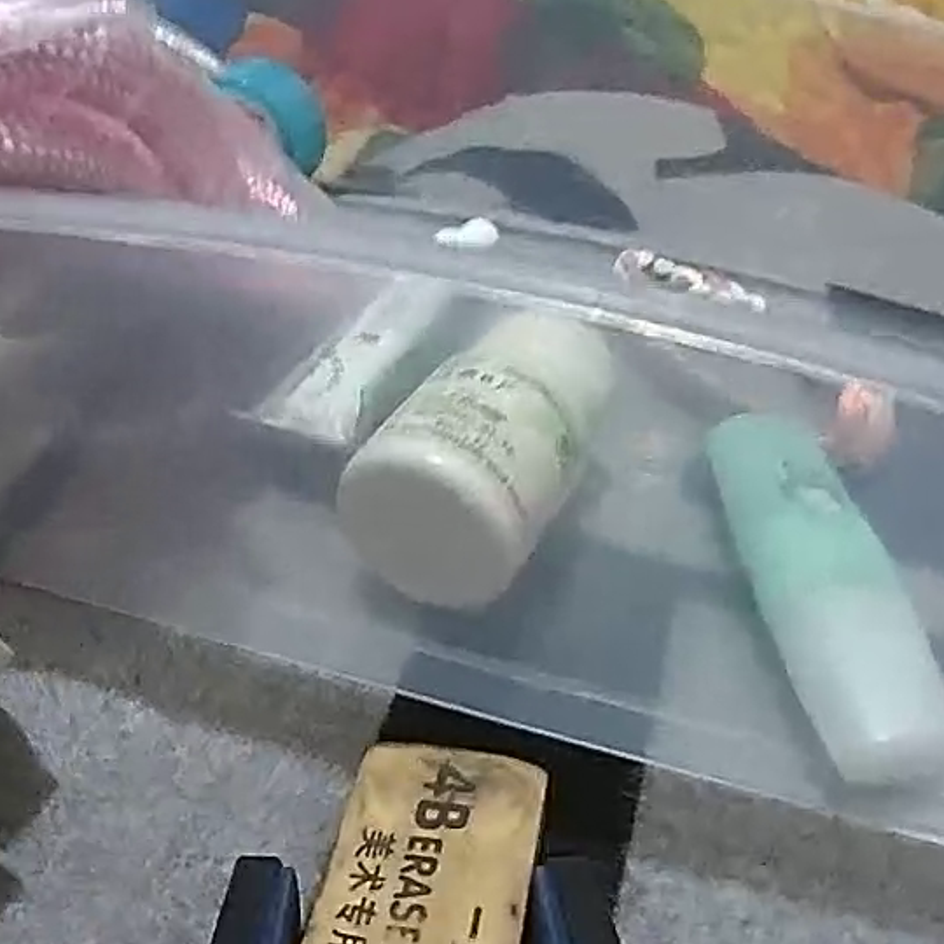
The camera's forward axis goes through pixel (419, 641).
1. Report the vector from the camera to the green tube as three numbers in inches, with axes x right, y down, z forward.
1.9, -0.1, 4.5
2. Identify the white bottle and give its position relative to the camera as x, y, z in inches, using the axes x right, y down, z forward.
0.3, -0.7, 4.6
